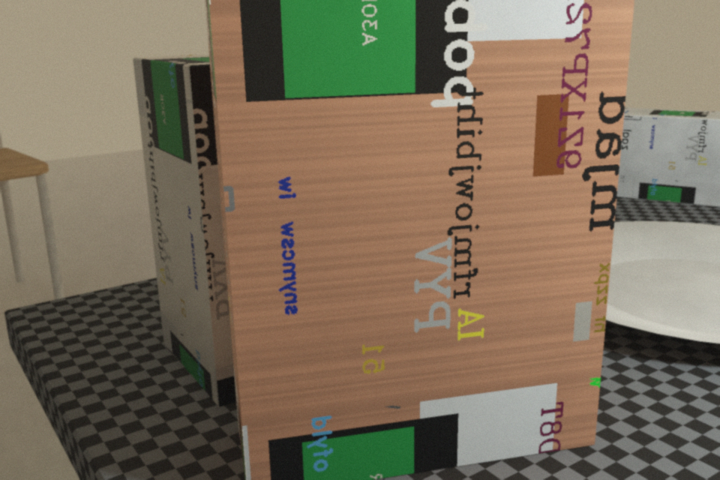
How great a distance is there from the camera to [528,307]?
1.012 ft

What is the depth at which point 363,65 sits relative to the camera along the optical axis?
263 millimetres

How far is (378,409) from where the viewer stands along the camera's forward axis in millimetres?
306

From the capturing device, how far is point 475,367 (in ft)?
1.021

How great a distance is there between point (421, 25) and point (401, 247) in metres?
0.085

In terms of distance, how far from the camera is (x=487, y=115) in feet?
0.917

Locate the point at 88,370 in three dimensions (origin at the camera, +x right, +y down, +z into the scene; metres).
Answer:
(-0.158, 0.076, 0.422)

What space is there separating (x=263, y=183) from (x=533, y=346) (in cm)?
13.8

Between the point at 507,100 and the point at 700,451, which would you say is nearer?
the point at 507,100

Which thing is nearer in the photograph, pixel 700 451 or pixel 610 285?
pixel 700 451

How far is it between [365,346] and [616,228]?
1.263ft

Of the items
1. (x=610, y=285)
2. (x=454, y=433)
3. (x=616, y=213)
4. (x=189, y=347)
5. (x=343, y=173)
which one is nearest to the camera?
(x=343, y=173)

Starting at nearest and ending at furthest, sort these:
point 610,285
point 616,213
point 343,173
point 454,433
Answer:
point 343,173 → point 454,433 → point 610,285 → point 616,213

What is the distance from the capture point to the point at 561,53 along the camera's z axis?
0.915 ft

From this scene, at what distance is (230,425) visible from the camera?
1.186ft

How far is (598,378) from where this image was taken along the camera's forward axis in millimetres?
328

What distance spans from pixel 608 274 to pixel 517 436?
0.273 ft

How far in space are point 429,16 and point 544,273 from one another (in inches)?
4.60

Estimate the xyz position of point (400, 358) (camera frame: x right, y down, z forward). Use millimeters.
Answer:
(17, 49, 302)

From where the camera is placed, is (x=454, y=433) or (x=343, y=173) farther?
(x=454, y=433)

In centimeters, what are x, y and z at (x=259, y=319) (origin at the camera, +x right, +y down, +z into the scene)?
(-3.9, 3.1, 28.3)

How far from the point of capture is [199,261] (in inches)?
14.30

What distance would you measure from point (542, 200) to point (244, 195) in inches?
4.74
